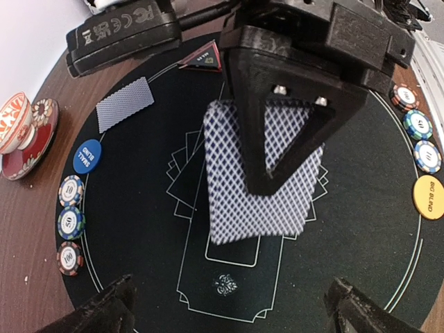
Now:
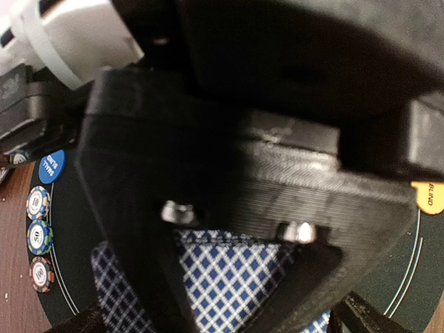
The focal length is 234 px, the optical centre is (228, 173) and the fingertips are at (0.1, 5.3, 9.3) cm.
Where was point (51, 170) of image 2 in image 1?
[87, 161]
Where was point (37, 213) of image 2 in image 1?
[70, 200]
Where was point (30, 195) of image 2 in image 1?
[63, 183]
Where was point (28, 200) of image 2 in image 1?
[61, 188]
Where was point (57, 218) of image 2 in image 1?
[92, 206]
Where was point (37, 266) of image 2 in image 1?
[66, 250]
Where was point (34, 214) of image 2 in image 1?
[67, 201]
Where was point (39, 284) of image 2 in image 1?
[66, 267]
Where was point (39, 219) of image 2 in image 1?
[73, 206]
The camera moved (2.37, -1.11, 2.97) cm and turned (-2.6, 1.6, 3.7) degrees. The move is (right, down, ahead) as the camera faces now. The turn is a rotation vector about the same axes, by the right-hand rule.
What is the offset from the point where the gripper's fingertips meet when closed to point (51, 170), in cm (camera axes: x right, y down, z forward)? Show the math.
Same point in image 1: (87, 161)
Lens distortion: too large to triangulate
Depth ≈ 22.2 cm
Right of the camera ≈ -20.8 cm
Down from the camera ≈ -0.4 cm
Offset = (right, down, depth) - fingertips = (-20.8, -0.4, 22.2) - (0.1, 5.3, 9.3) = (-20.9, -5.7, 12.9) cm
Would closing now pinch that exact spot? no
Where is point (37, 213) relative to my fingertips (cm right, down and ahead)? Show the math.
Same point in image 1: (70, 200)
Lens distortion: too large to triangulate
Depth ≈ 19.9 cm
Right of the camera ≈ -21.4 cm
Down from the camera ≈ 4.5 cm
Offset = (right, down, depth) - fingertips = (-21.4, 4.5, 19.9) - (0.1, 5.3, 9.3) = (-21.5, -0.8, 10.6) cm
Would closing now pinch that exact spot? no
